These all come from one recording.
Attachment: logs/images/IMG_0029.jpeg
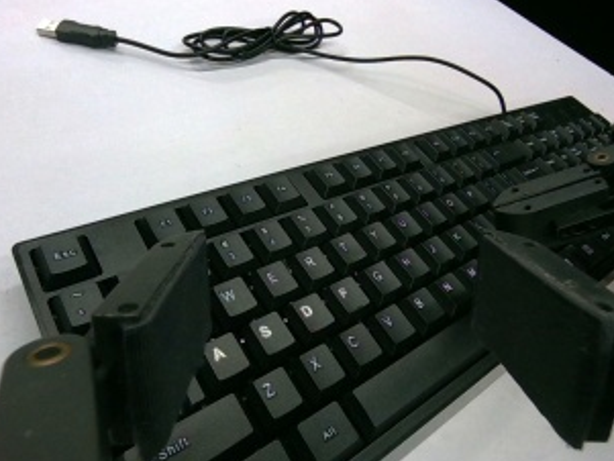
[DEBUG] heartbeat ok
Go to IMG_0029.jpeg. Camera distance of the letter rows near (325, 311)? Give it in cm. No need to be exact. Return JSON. {"value_cm": 17}
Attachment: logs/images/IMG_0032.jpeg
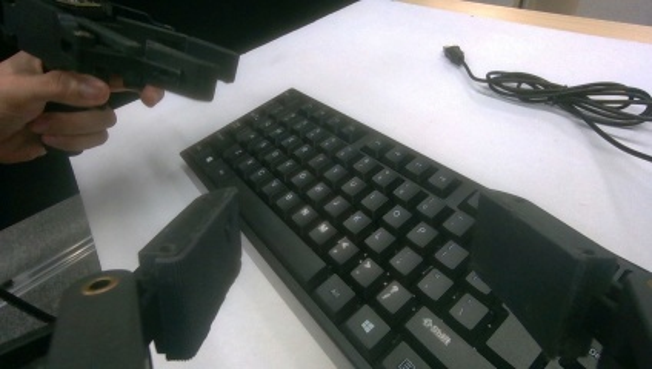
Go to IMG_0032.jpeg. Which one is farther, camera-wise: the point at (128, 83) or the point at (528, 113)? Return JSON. {"value": "point at (528, 113)"}
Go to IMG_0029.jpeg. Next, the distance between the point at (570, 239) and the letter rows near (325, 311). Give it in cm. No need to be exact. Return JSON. {"value_cm": 11}
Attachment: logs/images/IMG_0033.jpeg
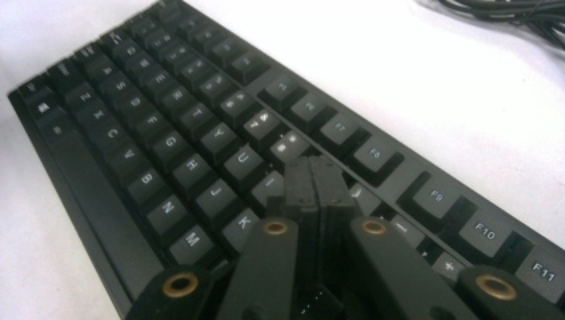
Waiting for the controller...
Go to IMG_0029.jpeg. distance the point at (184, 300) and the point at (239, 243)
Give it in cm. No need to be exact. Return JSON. {"value_cm": 9}
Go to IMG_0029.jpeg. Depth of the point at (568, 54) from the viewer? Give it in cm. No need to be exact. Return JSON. {"value_cm": 52}
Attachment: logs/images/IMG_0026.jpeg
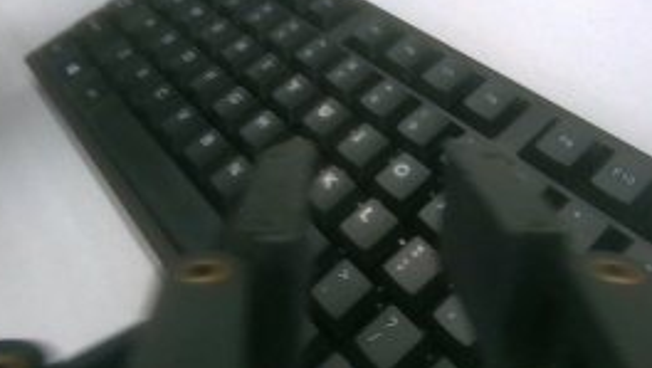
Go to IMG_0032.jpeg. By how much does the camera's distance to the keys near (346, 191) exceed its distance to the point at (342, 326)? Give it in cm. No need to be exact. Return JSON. {"value_cm": 6}
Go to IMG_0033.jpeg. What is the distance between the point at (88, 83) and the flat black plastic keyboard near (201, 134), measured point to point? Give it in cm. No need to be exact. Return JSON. {"value_cm": 9}
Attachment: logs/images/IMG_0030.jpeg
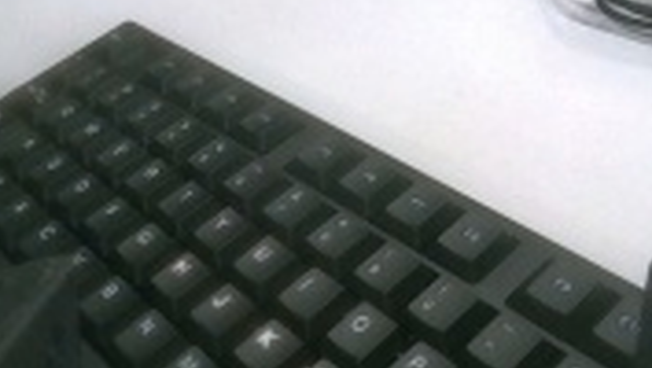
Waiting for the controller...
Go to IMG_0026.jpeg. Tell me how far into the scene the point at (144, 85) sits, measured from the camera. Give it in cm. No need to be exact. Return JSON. {"value_cm": 22}
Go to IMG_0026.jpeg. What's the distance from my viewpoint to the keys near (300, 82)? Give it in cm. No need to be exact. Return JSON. {"value_cm": 20}
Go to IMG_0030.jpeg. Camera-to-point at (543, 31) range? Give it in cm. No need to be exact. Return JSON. {"value_cm": 32}
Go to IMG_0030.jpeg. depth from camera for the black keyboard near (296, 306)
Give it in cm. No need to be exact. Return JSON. {"value_cm": 21}
